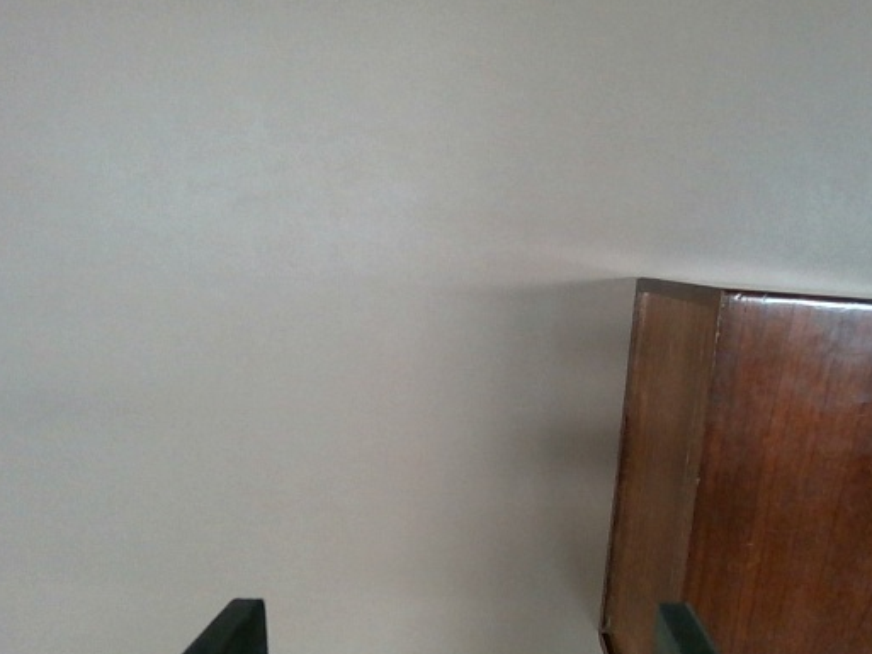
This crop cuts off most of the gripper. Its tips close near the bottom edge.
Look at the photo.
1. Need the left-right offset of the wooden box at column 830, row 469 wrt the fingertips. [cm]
right by 20.7 cm
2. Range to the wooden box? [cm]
39.3 cm
